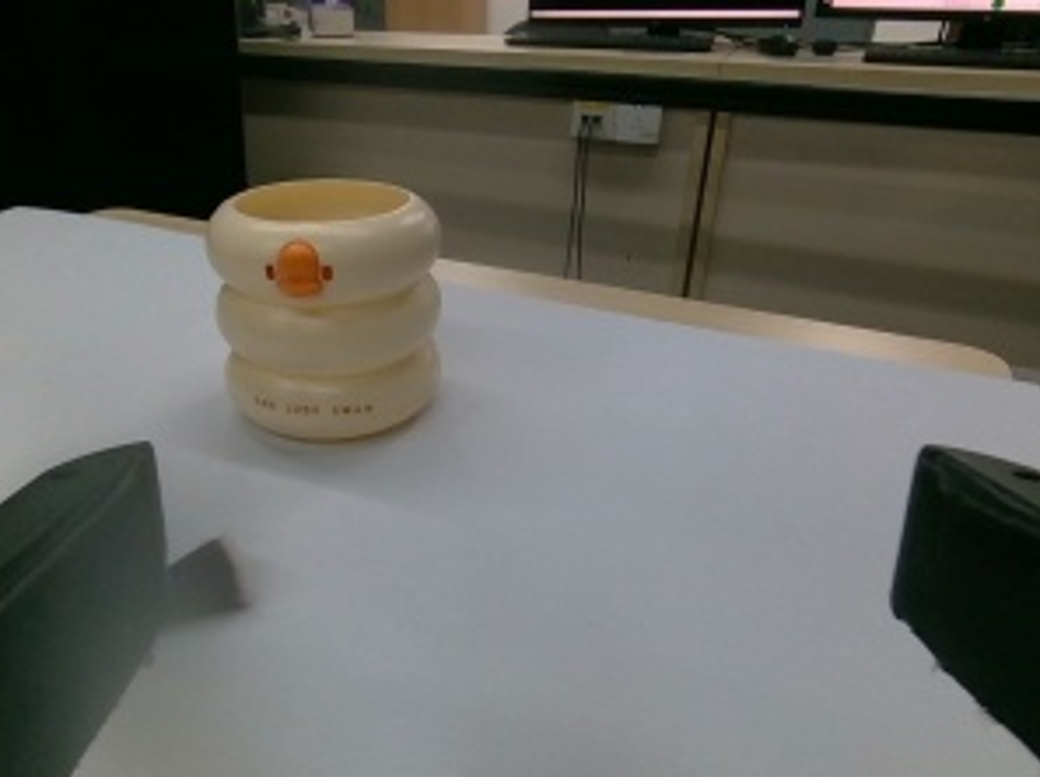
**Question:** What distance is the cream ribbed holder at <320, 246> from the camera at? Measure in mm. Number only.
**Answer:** 298

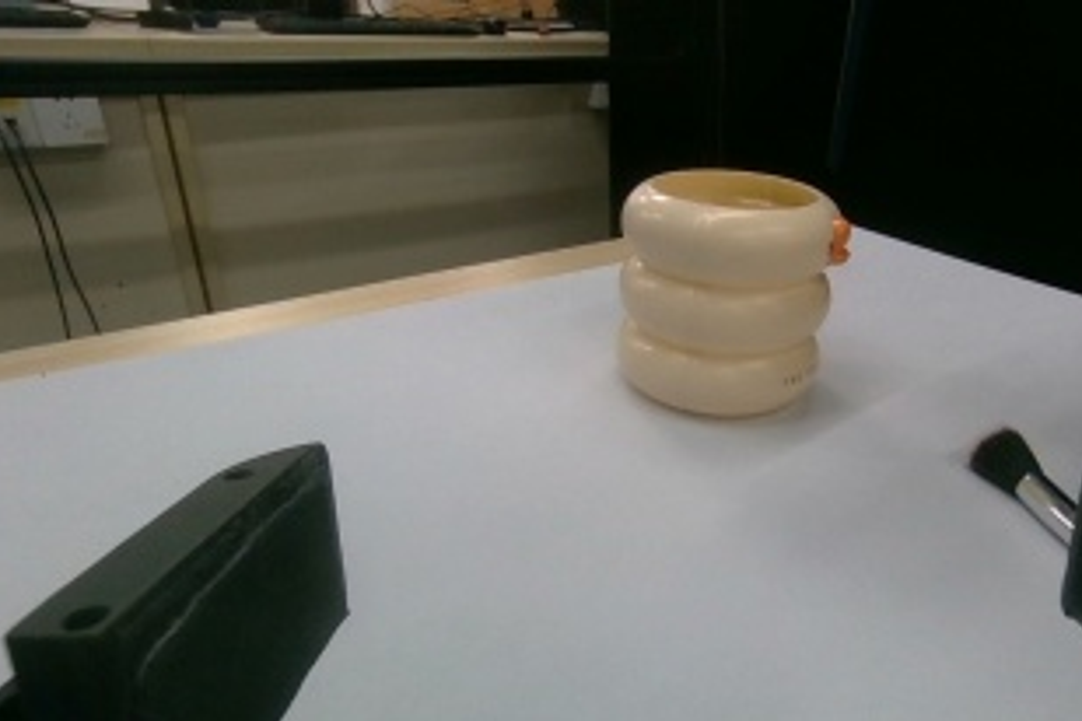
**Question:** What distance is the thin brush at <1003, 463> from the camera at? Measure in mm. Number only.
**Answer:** 321

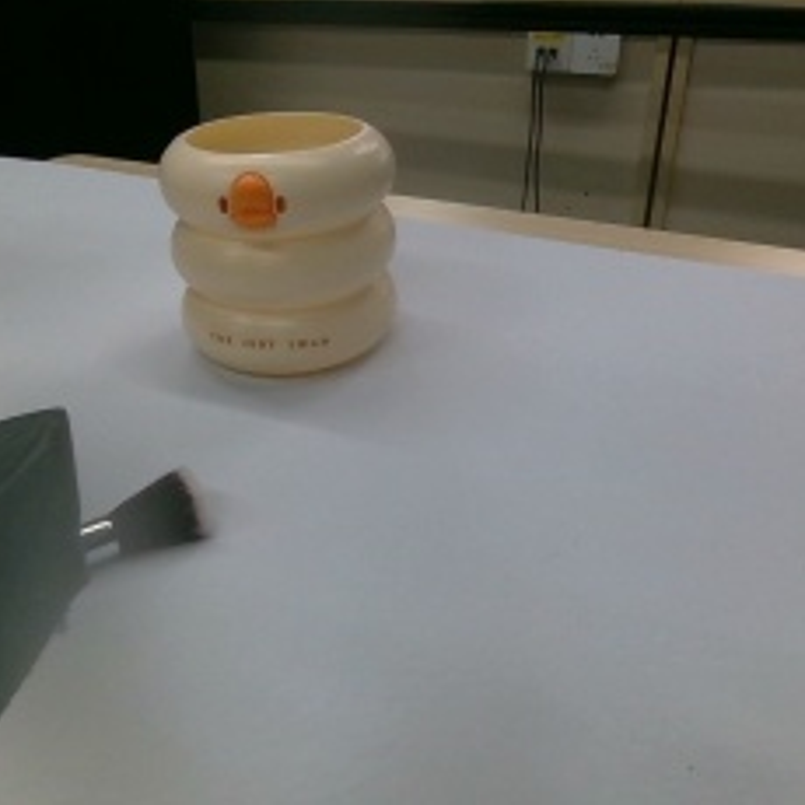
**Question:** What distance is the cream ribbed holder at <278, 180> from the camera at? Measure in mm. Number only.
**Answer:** 295

